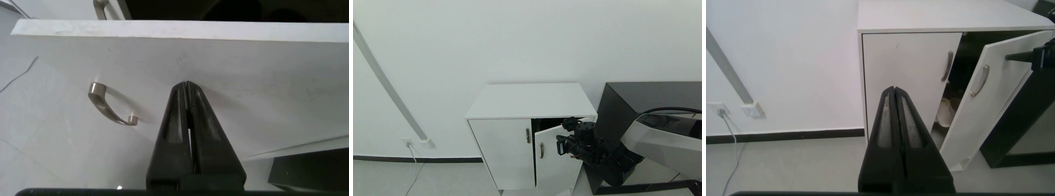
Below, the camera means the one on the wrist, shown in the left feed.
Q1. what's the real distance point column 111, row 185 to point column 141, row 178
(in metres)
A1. 0.157 metres.

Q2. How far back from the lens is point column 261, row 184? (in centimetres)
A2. 84.5 centimetres.

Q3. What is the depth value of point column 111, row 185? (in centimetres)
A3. 88.0 centimetres.

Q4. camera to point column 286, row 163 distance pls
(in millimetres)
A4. 744 millimetres.

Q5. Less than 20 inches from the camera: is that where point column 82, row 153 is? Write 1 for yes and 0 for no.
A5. 0

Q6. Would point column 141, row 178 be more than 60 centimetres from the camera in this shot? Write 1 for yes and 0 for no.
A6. 1

